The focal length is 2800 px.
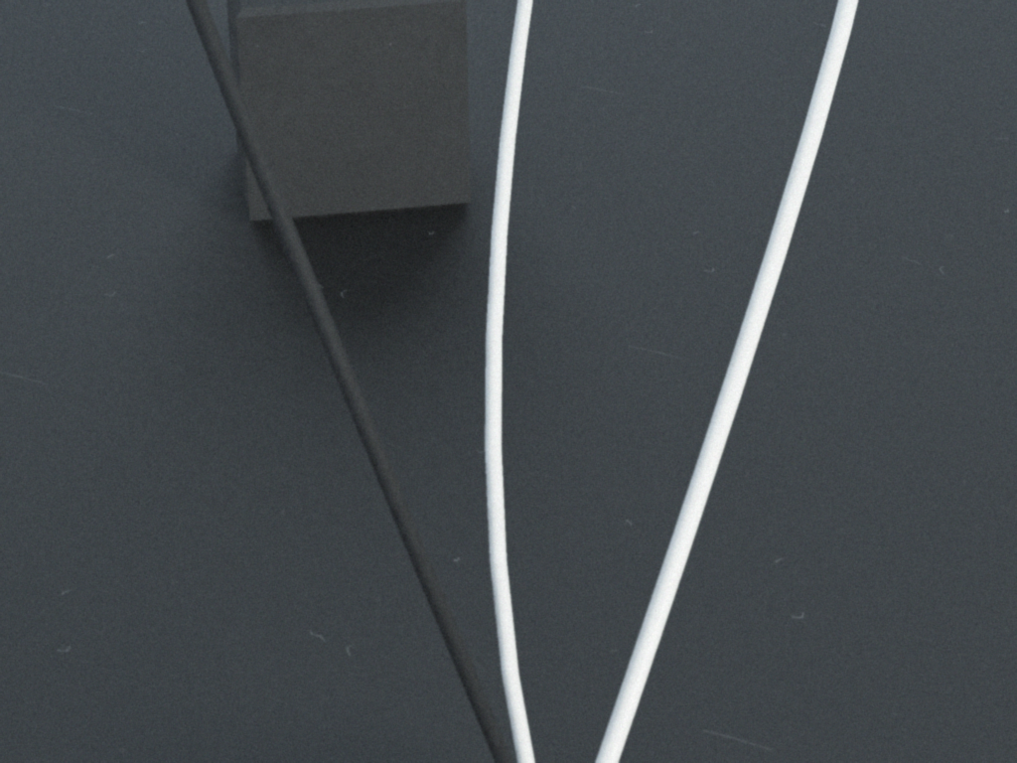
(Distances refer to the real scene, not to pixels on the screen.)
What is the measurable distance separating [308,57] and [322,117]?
0.021 meters

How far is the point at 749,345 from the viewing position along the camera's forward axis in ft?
1.884

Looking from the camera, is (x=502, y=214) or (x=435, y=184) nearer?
(x=502, y=214)

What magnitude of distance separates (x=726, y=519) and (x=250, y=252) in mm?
203

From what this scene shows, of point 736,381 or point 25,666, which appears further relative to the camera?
point 25,666

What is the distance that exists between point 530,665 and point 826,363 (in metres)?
0.166

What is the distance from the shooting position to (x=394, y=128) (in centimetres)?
86.6

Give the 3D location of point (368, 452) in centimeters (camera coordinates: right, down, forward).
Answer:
(-2.4, 1.2, 49.0)

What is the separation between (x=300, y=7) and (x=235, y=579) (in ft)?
0.691

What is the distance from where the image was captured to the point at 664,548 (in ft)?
2.354

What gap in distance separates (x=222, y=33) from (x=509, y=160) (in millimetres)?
432

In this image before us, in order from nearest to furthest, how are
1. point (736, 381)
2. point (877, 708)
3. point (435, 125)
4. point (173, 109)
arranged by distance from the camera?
1. point (736, 381)
2. point (877, 708)
3. point (435, 125)
4. point (173, 109)

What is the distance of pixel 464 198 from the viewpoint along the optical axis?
88.2cm

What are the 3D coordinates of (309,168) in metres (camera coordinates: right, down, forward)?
(-0.062, -0.066, 0.868)

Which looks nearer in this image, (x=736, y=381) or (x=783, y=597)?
(x=736, y=381)

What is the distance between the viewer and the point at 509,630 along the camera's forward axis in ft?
1.812

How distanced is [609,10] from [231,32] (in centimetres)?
18.7

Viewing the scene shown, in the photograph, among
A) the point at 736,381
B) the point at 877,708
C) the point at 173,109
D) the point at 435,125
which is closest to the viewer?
the point at 736,381

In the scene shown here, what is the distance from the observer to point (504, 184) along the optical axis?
58.9cm

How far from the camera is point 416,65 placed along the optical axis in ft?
2.810

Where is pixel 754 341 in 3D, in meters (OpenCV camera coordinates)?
(0.050, -0.008, 0.575)

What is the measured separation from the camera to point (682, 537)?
22.09 inches

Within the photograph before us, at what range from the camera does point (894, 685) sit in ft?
2.187
